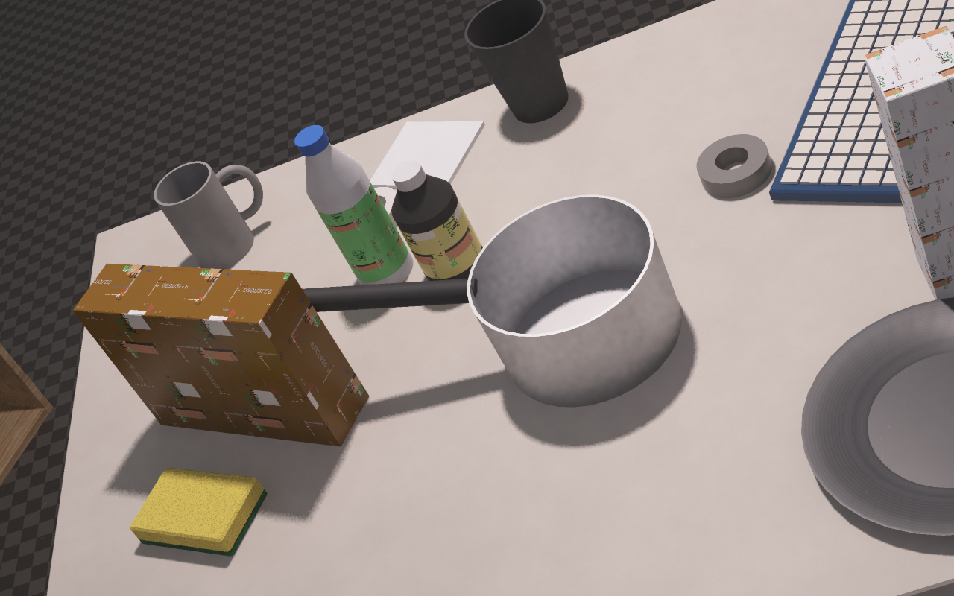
Query: Checking: how far is the bottle at pixel [434, 223] from my camera right now (feet)? Round it.
Result: That's 5 feet.
Query: Checking: how far is the mug at pixel [208, 212] from my camera right now (feet)? Round it.
Result: That's 5 feet.
Query: Checking: how far is the cup at pixel [521, 59] from my camera right now (feet)? Round it.
Result: That's 5 feet.
Query: Checking: how far is the keyboard at pixel [847, 110] from my camera right now (feet)? Round it.
Result: That's 5 feet.
Query: Checking: how far is point [388, 121] from my camera right now (feet)? Round it.
Result: That's 10 feet.
Query: Checking: how far is point [147, 541] from my camera right now (feet)? Round it.
Result: That's 5 feet.
